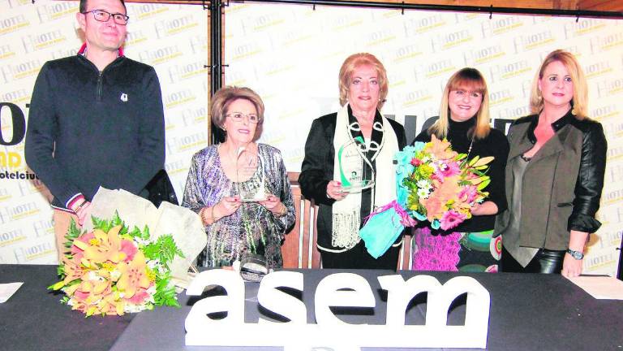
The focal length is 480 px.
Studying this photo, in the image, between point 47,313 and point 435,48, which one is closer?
point 47,313

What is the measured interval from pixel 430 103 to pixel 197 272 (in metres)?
2.35

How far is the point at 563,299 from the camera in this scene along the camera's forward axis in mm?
1742

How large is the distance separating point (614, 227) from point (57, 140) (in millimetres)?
3815

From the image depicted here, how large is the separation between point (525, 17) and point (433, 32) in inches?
27.3

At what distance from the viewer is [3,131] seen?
132 inches

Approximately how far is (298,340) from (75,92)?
66.4 inches

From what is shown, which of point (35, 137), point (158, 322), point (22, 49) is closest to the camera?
point (158, 322)

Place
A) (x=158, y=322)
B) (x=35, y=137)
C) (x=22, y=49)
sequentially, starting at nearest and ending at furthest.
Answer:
(x=158, y=322), (x=35, y=137), (x=22, y=49)

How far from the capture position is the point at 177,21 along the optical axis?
333 centimetres

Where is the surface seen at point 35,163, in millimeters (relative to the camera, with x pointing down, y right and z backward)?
(-56, -1317, -2268)

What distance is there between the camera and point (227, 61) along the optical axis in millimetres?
3381

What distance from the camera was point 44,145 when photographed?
2.27m

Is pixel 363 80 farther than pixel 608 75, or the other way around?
pixel 608 75

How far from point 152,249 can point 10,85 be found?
2.55 m

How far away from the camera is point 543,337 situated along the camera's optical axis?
1442mm

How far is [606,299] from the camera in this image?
5.74 ft

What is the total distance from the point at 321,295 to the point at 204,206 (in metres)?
1.20

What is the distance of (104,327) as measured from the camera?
142cm

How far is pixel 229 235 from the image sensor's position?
7.93ft

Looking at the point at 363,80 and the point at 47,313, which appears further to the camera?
the point at 363,80

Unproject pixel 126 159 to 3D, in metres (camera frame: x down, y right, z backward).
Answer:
(-0.08, -0.92, -2.36)

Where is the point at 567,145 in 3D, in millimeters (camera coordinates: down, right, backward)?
(-156, 1309, -2432)
